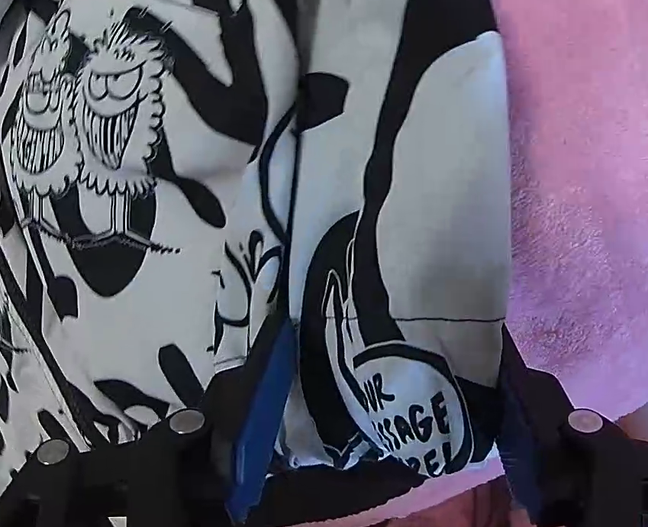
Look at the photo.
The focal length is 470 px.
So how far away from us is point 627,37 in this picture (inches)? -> roughly 4.3 inches
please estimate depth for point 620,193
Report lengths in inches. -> roughly 4.8 inches
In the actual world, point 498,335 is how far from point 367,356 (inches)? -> roughly 1.2 inches
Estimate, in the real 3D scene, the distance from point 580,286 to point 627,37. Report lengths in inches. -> roughly 3.2 inches
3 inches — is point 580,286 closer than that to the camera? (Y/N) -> N
